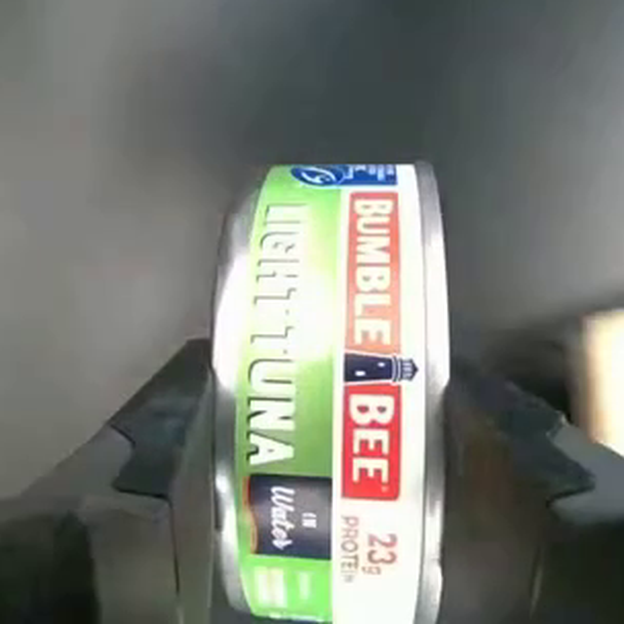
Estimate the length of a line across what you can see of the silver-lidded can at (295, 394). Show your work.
Physical size ≈ 2.9 cm
Edge pixels: (216, 394), (442, 394)
Size in pixels = 442 − 216 = 226 px
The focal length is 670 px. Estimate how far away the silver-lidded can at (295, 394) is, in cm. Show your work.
Distance = focal length × physical size / size in pixels = 670 × 2.9 / 226 = 8.6 cm
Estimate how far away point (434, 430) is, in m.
0.086
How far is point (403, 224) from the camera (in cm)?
9.6
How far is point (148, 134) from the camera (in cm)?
29.3
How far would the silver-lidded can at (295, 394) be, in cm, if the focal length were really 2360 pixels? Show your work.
Distance = focal length × physical size / size in pixels = 2360 × 2.9 / 226 = 30.3 cm
